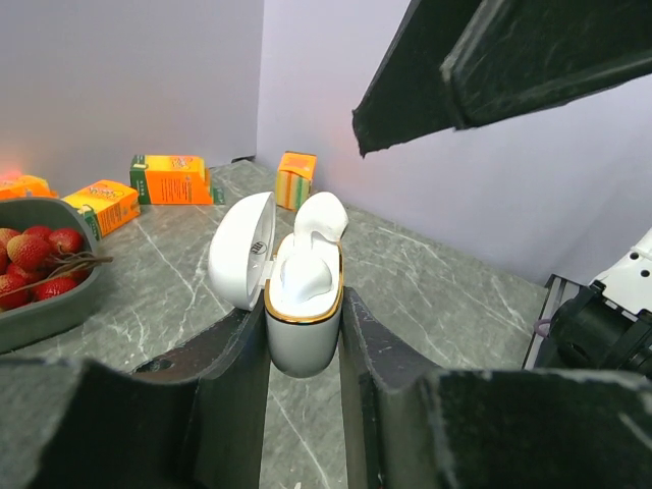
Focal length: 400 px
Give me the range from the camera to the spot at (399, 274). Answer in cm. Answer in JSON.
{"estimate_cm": 64.3}
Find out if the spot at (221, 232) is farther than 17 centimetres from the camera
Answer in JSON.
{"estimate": false}
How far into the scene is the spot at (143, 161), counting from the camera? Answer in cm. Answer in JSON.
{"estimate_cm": 70.9}
